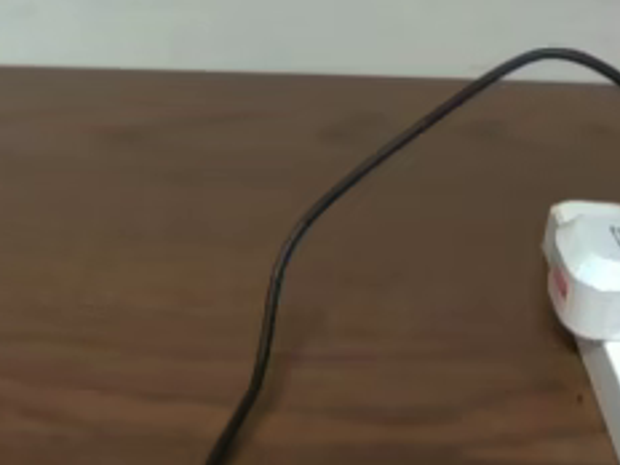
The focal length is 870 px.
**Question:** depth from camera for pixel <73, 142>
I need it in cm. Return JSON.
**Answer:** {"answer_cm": 52.2}

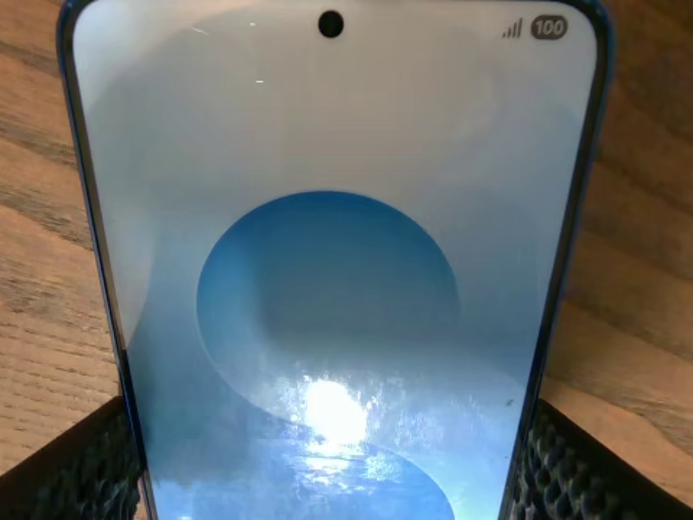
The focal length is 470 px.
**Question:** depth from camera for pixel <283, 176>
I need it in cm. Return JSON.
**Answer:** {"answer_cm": 6.8}

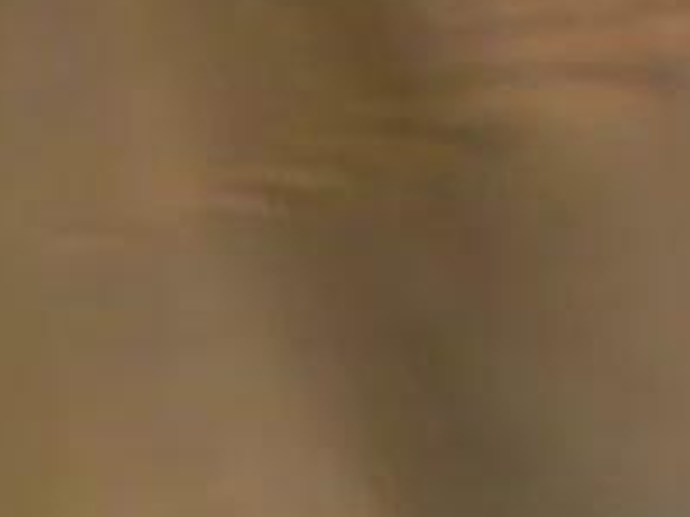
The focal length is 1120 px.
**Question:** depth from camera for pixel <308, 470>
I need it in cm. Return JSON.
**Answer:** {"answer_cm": 52.9}

